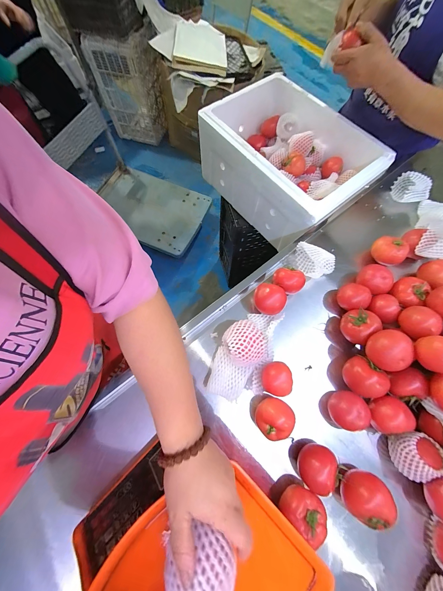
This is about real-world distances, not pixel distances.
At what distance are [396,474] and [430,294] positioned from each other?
379 millimetres

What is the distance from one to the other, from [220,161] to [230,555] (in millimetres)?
919

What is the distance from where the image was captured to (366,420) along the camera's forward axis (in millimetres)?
422

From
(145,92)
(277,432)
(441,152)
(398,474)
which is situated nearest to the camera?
(277,432)

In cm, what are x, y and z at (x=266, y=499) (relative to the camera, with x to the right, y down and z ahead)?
(6.2, 27.9, 30.5)

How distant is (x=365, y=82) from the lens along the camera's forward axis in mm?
574

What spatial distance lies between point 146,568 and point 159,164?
226.8 cm

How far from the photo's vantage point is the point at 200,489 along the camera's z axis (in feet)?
0.814

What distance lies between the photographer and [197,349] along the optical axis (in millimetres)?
500

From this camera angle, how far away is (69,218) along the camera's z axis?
8.01 inches

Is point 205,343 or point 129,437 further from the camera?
point 129,437

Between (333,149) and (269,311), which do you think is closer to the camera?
(269,311)

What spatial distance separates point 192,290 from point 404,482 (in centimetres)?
120.9

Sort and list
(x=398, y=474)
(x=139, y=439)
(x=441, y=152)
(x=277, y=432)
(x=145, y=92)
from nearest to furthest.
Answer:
(x=277, y=432) → (x=398, y=474) → (x=139, y=439) → (x=441, y=152) → (x=145, y=92)

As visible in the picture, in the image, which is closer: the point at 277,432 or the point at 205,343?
the point at 277,432

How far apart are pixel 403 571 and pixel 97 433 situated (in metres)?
0.699

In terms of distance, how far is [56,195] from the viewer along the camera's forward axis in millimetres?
197

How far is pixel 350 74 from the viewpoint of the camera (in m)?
0.579

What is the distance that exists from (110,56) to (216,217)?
1.240m

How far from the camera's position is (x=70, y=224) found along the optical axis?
0.667ft

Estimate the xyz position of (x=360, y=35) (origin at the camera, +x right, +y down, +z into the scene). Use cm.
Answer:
(32.9, -61.2, 52.7)

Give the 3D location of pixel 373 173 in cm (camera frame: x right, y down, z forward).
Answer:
(43.5, -34.9, 63.9)

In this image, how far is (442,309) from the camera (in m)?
0.444
